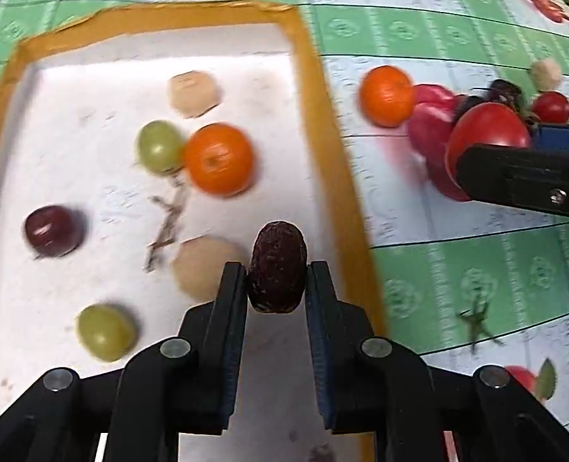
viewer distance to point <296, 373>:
7 in.
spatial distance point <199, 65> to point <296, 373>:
7 in.
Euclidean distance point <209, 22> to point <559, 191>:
8 in.
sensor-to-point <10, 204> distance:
7 in.
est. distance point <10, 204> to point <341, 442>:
8 in.
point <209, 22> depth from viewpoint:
8 in.
